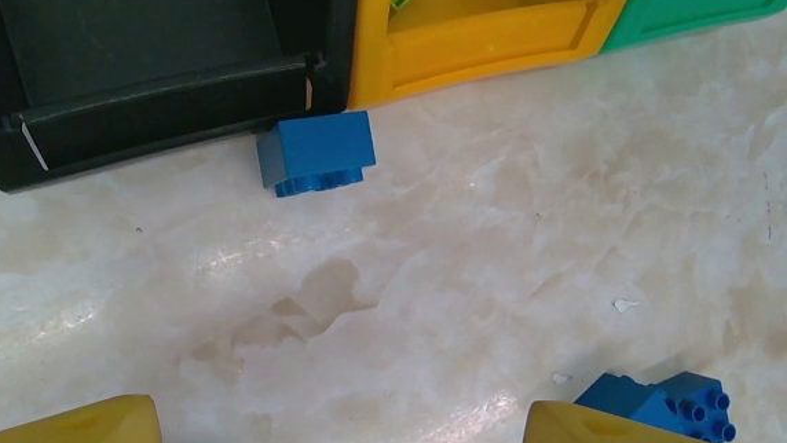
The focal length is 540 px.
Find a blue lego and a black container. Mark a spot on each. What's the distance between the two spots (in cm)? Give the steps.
Blue lego: at (314, 154), depth ≈ 18.1 cm
Black container: at (91, 30), depth ≈ 20.3 cm
Offset across the image ≈ 9.9 cm
Depth offset = 20.3 - 18.1 = 2.2 cm
Straight-line distance = √(offset across the image² + depth offset²) = √(9.9² + 2.2²) = 10.1 cm
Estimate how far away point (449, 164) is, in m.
0.25
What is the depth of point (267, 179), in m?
0.21
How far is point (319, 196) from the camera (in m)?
0.23
